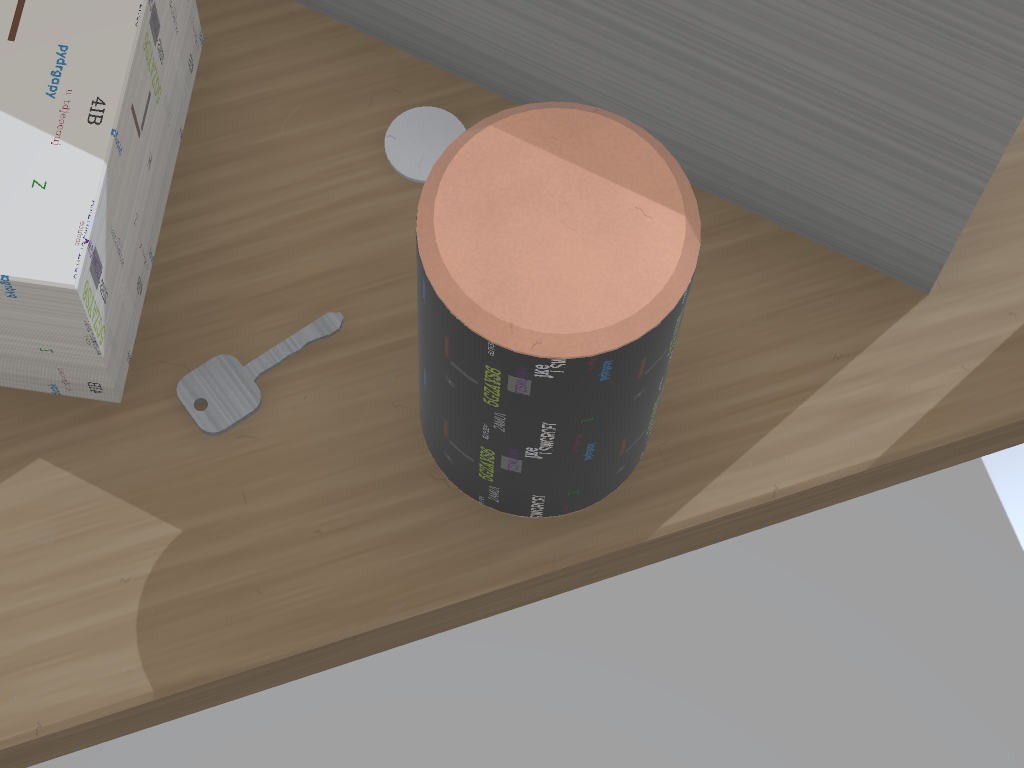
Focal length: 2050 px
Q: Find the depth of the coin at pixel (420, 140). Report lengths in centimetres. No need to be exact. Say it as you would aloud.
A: Sixty-one centimetres
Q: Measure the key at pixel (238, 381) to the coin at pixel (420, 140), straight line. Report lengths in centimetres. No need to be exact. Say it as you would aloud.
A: Nine centimetres
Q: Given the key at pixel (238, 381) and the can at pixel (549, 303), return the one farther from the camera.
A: The key
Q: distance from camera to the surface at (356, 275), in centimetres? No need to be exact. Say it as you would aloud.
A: Sixty centimetres
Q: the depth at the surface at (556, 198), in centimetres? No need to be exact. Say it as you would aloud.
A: Forty-seven centimetres
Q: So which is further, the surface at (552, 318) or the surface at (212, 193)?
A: The surface at (212, 193)
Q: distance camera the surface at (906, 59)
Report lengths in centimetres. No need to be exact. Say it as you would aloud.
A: Fifty-one centimetres
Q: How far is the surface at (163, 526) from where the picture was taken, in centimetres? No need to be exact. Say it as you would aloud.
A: Fifty-seven centimetres
